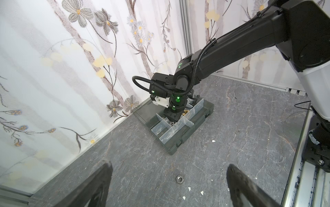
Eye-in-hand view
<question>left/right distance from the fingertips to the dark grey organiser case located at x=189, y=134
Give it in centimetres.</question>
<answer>It's 9.4 cm right.</answer>
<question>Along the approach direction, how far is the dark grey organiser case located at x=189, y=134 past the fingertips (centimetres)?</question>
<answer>Roughly 32.7 cm.</answer>
